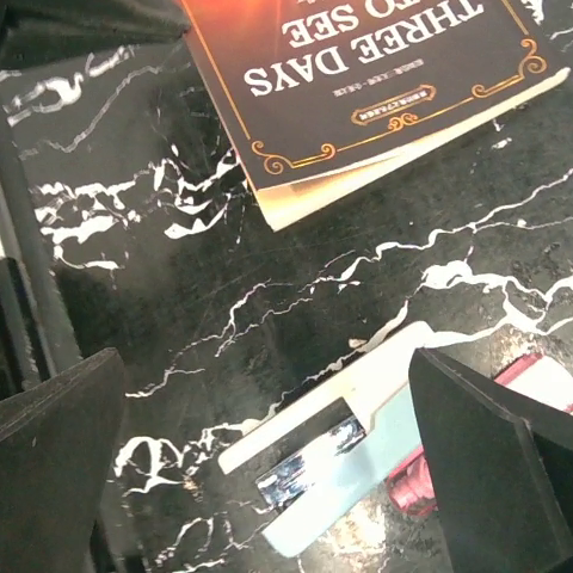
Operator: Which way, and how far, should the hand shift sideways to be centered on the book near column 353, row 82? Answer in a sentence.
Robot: That's 3.9 cm right.
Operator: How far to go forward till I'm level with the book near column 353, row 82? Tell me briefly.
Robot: 13.7 cm from the fingertips.
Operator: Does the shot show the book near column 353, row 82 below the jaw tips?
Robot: No.
